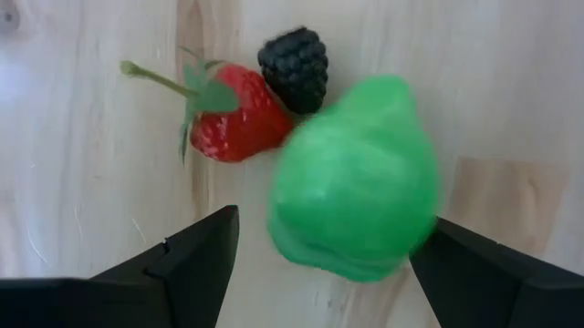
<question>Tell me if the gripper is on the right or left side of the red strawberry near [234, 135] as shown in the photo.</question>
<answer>right</answer>
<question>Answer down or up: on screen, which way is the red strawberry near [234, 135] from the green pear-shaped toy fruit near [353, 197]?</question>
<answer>up</answer>
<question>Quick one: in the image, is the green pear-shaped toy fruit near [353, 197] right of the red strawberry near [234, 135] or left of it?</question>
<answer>right</answer>
